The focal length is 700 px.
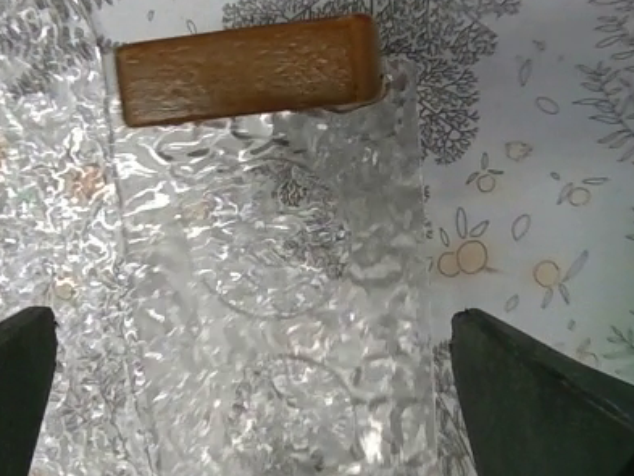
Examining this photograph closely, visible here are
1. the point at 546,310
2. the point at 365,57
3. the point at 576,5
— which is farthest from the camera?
the point at 546,310

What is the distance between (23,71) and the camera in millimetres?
236

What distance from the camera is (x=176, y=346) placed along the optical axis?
25.2 centimetres

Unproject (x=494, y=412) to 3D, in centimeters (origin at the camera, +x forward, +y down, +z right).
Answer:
(12.6, 3.1, 3.1)

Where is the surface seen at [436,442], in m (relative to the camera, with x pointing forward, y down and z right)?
(0.249, 0.072, 0.041)

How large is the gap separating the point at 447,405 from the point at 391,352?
0.027 metres

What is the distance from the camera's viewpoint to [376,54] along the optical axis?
151 mm

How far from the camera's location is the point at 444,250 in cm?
23.4

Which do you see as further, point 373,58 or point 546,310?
point 546,310

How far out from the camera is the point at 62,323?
0.255 meters

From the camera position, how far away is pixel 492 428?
0.128 m

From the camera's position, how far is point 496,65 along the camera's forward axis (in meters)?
0.220

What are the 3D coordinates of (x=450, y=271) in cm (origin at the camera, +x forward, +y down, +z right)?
(23.5, 1.1, 4.4)

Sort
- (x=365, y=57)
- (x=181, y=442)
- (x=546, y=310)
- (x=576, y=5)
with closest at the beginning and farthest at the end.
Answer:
(x=365, y=57) → (x=576, y=5) → (x=546, y=310) → (x=181, y=442)

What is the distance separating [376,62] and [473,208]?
0.302 feet

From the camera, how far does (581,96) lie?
219 mm

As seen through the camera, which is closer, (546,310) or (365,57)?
(365,57)

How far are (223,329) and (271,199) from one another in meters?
0.051

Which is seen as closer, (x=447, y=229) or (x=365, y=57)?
(x=365, y=57)

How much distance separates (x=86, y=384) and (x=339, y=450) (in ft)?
0.323

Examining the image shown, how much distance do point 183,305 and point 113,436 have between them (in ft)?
0.205

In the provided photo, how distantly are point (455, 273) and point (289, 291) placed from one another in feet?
0.184

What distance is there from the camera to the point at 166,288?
0.813ft
